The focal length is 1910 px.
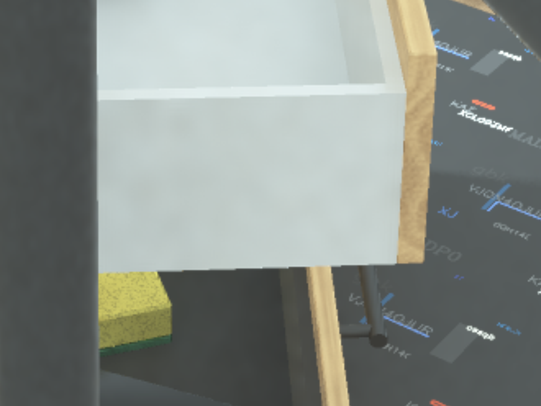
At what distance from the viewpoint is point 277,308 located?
1.251 metres

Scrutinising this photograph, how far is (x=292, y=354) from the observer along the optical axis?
1161 mm

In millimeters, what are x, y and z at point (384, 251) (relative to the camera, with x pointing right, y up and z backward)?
(52, -22, -874)

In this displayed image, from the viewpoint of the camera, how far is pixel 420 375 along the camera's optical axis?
1.219 metres

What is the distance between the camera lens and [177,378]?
1.194m

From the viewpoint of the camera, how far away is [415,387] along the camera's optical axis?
3.969 feet

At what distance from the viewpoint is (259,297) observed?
1.260 m

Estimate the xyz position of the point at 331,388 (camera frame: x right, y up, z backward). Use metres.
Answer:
(0.033, -0.099, -1.020)

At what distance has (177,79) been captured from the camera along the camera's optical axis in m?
1.000

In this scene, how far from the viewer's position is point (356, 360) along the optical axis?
1.230m

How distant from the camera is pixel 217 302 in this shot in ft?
4.120
